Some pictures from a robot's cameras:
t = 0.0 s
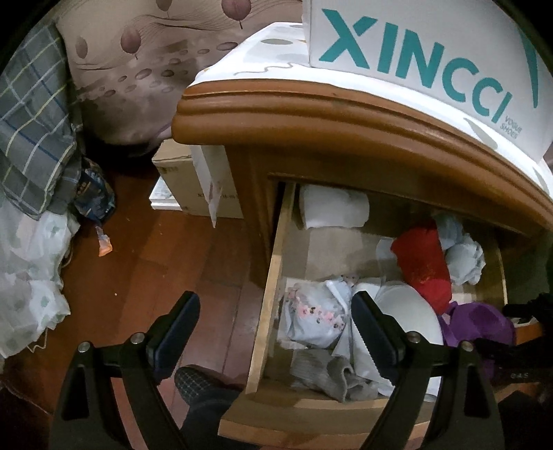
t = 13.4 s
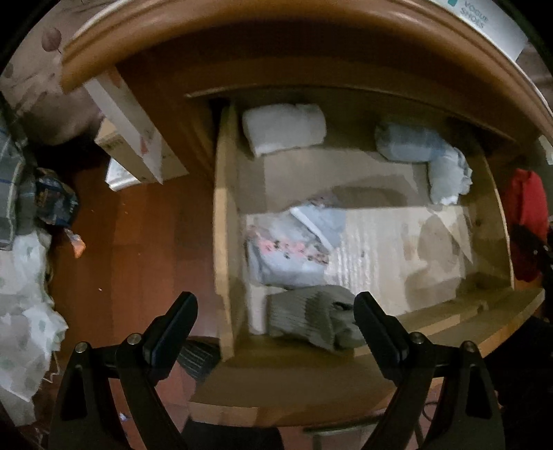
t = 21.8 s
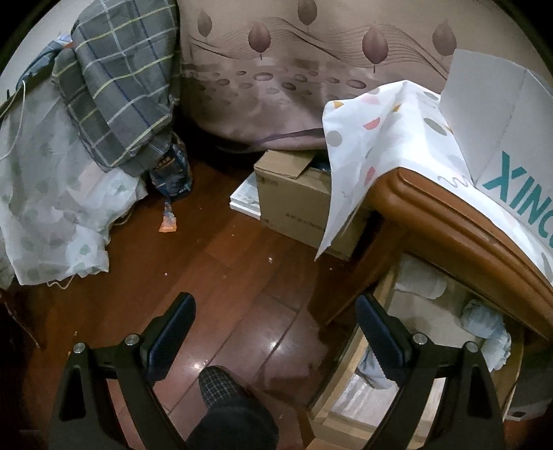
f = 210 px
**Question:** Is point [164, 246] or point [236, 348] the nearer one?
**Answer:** point [236, 348]

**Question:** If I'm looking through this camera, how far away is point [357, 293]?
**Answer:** about 28.9 centimeters

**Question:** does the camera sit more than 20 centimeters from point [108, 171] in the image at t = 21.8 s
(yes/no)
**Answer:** yes

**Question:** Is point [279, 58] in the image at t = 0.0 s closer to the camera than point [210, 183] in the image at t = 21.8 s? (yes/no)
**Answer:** yes

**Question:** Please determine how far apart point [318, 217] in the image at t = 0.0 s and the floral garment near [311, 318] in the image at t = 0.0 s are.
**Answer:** about 13.3 centimeters

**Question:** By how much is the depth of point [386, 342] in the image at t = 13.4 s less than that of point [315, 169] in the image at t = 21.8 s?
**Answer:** 42.8 centimeters

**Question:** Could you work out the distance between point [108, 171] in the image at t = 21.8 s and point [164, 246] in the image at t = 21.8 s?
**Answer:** about 36.1 centimeters

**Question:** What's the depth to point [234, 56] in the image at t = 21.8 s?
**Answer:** about 39.9 centimeters

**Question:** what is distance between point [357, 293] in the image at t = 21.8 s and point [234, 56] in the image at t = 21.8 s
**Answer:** about 60.1 centimeters

